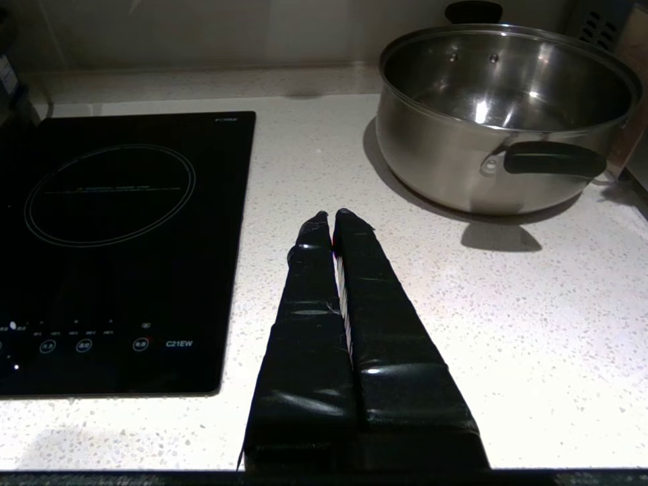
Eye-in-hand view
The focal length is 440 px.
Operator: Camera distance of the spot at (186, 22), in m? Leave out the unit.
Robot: 0.590
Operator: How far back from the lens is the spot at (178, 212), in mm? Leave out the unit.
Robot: 461
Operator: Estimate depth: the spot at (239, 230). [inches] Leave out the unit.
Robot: 17.5
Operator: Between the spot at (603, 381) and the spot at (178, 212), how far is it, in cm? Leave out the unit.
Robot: 41.1
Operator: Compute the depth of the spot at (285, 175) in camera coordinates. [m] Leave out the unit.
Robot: 0.513
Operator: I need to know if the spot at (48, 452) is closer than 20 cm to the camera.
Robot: no
